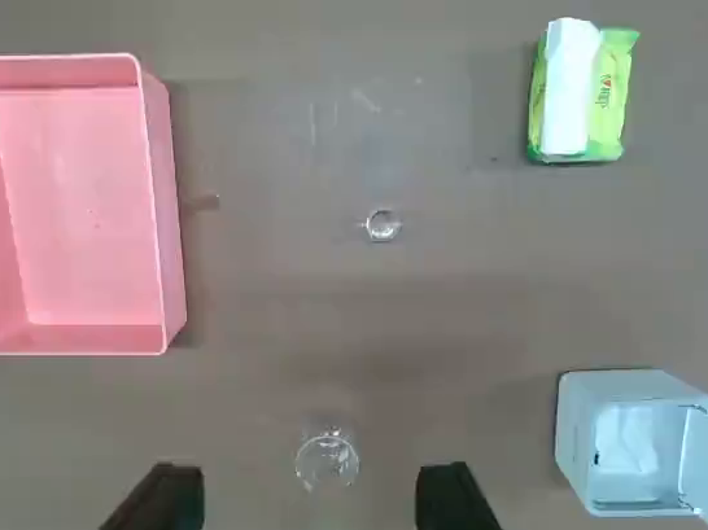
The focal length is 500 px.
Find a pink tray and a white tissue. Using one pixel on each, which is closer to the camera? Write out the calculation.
Pink tray: at (51, 154), depth ≈ 62.3 cm
White tissue: at (572, 39), depth ≈ 51.4 cm
Comparison: 51.4 < 62.3
Closer to the camera: white tissue
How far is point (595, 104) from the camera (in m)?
0.53
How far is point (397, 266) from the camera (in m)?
0.65
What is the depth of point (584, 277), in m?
0.64
